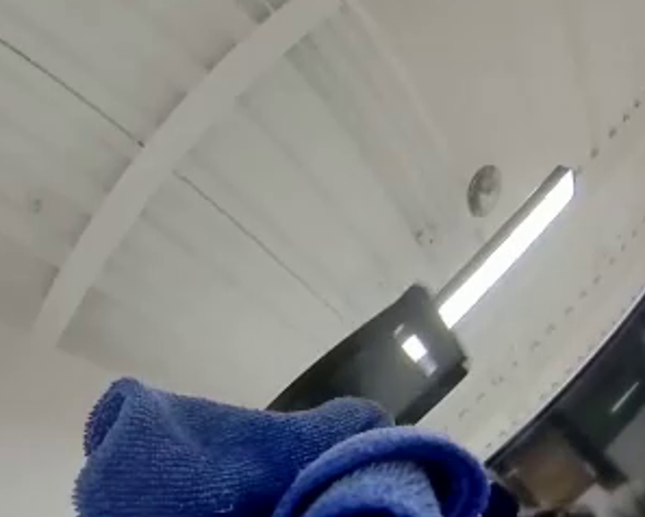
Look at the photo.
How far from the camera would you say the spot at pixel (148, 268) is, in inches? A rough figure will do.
49 inches
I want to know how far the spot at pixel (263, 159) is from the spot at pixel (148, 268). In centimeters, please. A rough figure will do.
61 centimeters
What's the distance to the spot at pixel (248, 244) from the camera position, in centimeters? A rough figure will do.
137 centimeters
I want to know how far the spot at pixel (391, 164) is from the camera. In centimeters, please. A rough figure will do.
146 centimeters
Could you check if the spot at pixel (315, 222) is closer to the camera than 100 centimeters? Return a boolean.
false
